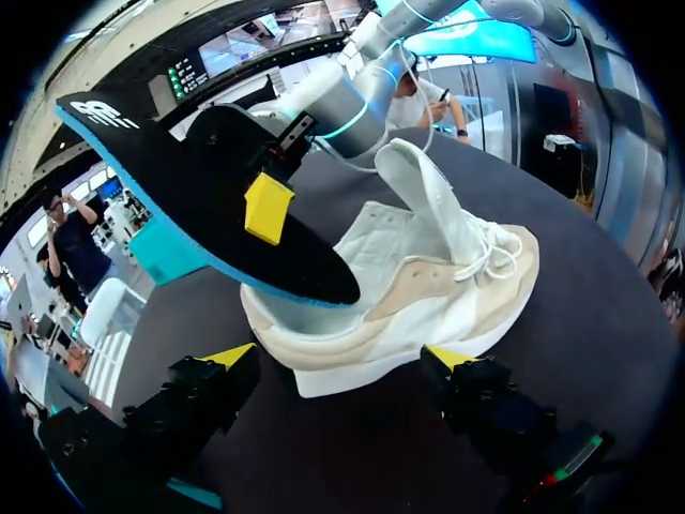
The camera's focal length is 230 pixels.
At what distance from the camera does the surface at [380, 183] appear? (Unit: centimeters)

About 47.2 centimeters.

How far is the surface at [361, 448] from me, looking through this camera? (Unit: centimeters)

About 13.8 centimeters.

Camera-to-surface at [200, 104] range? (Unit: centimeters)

About 428.4 centimeters.

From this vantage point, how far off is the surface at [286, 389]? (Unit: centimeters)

About 19.6 centimeters.

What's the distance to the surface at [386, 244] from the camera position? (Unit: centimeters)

About 17.8 centimeters.

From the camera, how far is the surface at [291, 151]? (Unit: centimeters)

About 17.4 centimeters.

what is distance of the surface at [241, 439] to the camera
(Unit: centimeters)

About 15.8 centimeters.

